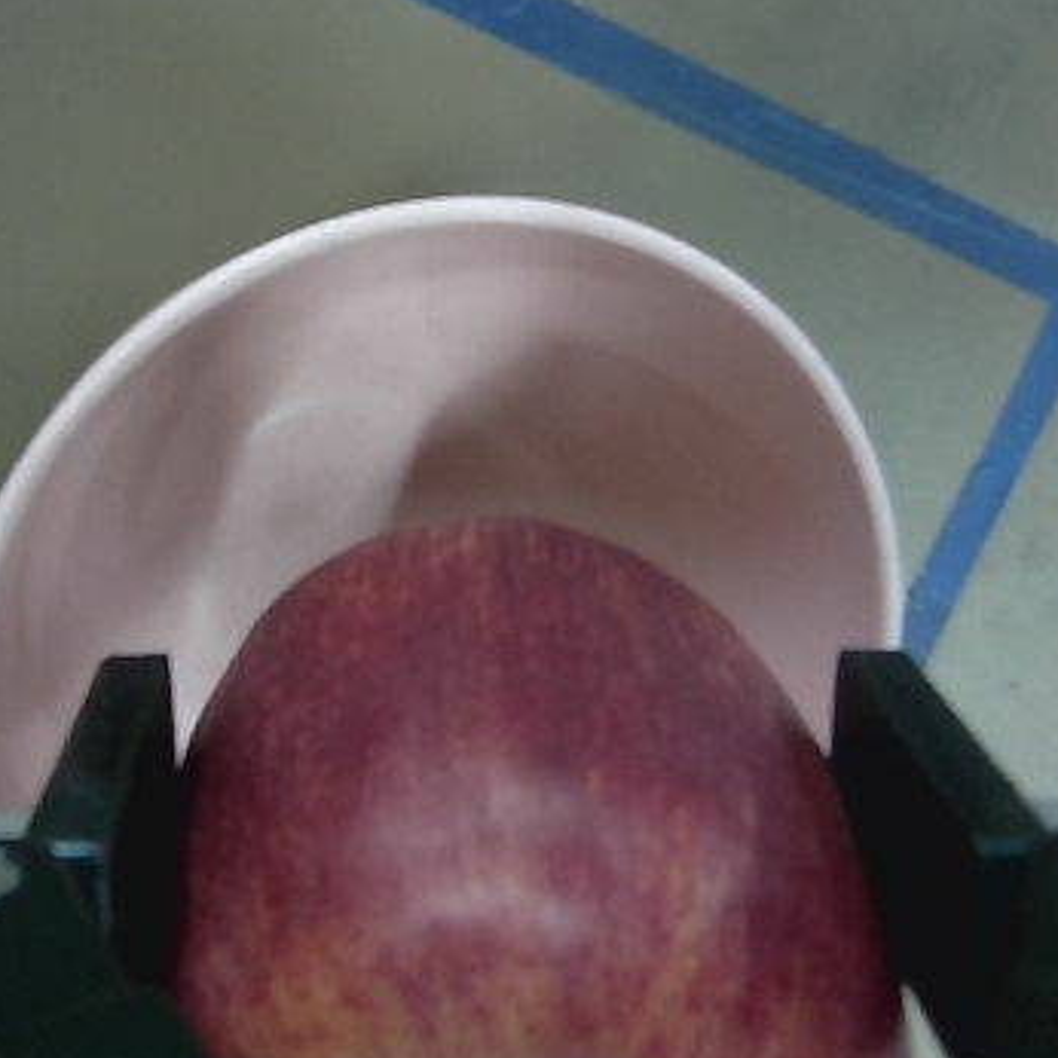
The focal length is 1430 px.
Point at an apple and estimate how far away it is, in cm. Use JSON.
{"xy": [518, 866], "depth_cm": 12.3}
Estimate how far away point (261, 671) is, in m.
0.154
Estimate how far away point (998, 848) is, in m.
0.111
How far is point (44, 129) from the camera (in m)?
0.195
